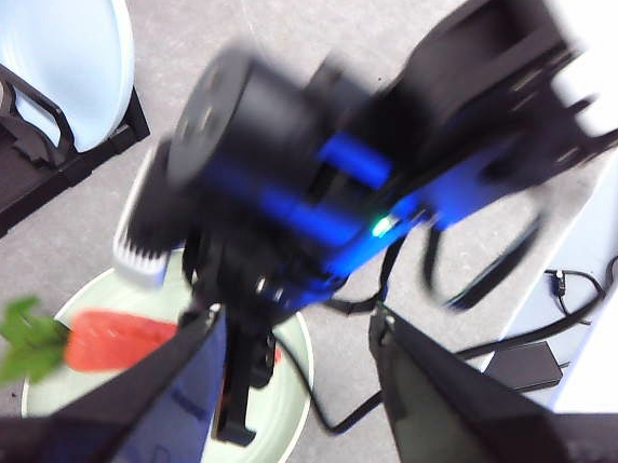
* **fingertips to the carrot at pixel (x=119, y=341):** 27 cm
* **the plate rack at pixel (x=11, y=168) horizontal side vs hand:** left
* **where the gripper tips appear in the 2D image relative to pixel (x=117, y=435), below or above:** above
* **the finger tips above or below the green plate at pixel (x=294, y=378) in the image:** above
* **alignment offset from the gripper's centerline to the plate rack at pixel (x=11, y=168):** left: 28 cm, down: 5 cm
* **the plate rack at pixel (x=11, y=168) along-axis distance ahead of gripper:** 35 cm
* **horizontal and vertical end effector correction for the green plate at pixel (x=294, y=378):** left: 0 cm, down: 16 cm
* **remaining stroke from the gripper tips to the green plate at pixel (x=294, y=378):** 18 cm
